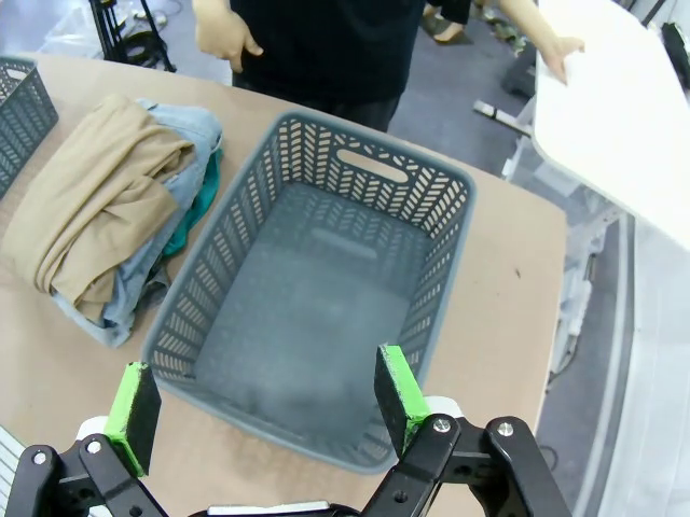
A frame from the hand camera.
Comparing how far point column 363, row 106 and point column 212, row 94 are from the camera, the nearer is point column 212, row 94.
Seen from the camera, point column 557, row 133 lies at a depth of 0.62 m.
The nearer to the camera, of point column 478, row 49 and point column 453, row 203, is point column 453, row 203.
The distance of point column 58, row 14 from point column 453, row 203 is about 3.24 m.
Point column 212, row 94 and point column 557, row 133 sit about 0.60 m from each other.
